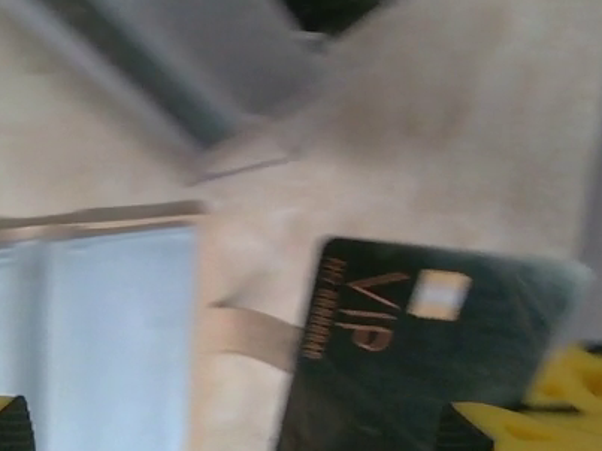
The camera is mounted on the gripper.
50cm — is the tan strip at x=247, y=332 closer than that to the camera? Yes
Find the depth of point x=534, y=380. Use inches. 5.2in
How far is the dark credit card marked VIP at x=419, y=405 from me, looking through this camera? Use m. 0.133m
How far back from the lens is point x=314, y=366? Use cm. 12.7cm
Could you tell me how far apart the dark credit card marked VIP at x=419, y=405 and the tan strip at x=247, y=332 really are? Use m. 0.139m
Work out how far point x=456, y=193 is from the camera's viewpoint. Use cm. 40.9cm
